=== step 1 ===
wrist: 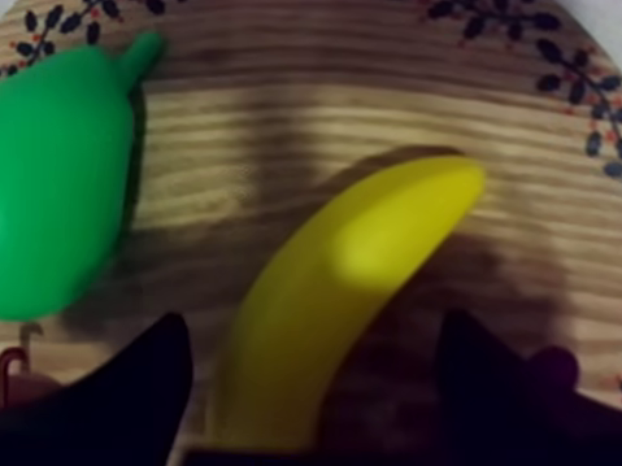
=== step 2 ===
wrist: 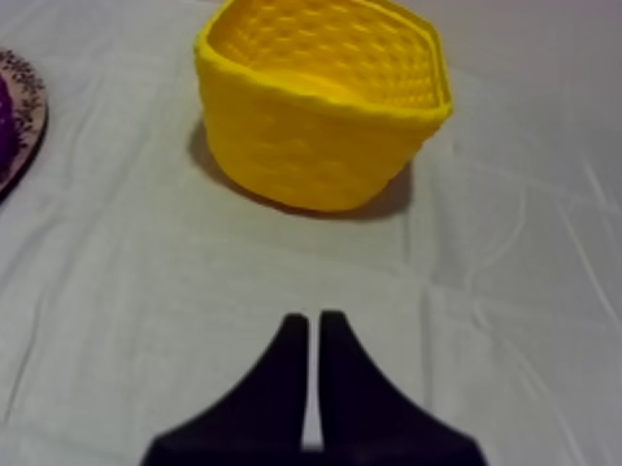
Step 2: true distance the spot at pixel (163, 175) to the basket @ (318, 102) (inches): 6
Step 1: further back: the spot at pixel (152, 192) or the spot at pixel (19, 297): spot at pixel (152, 192)
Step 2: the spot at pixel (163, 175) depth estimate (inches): 15
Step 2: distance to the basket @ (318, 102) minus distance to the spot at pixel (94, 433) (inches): 2
